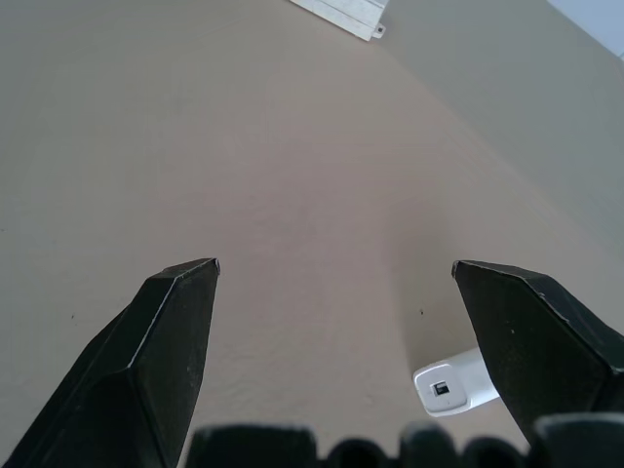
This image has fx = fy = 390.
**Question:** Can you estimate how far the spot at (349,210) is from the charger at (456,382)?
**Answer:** 0.13 metres

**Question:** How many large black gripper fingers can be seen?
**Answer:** Two

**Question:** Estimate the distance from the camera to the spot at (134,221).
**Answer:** 0.21 metres

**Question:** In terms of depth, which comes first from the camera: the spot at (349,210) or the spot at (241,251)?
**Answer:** The spot at (241,251)

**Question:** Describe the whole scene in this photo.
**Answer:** Two black gripper fingers reach in from the lower left and lower right over a plain beige-grey surface. A white object with rounded corners and a small rectangular port on its end lies by the right finger. Part of another whitish object with a small tab shows at the top edge.

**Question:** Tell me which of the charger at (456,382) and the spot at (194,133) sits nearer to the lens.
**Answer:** The charger at (456,382)

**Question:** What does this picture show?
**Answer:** It shows a gripper's two dark fingers above a mostly bare, light surface, with a white object that has a small port near the right finger.

